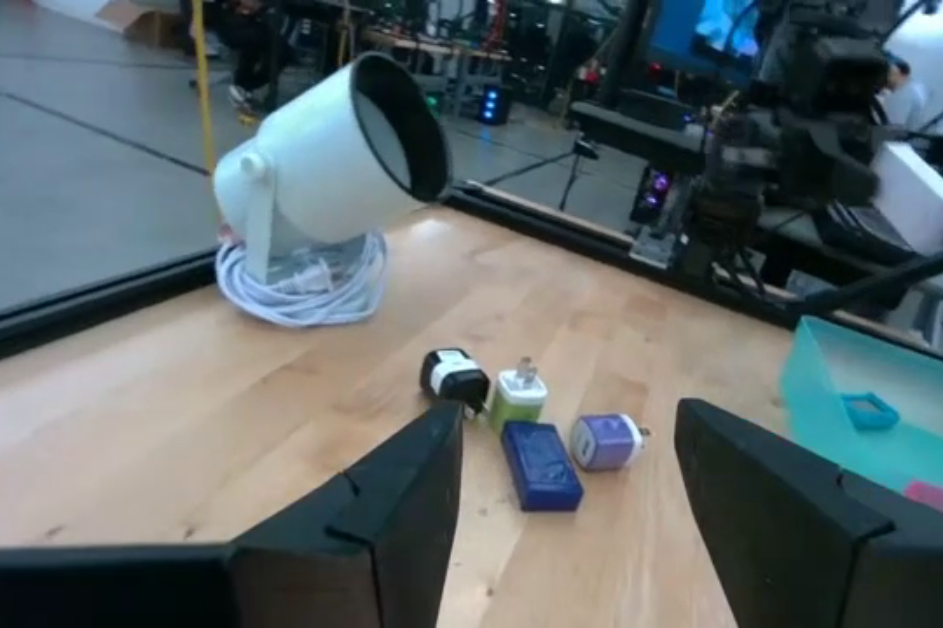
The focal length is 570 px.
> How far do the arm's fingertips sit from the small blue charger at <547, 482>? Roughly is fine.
0.22 m.
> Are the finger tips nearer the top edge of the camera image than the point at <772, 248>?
No.
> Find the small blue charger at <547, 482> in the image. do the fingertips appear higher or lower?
Higher.
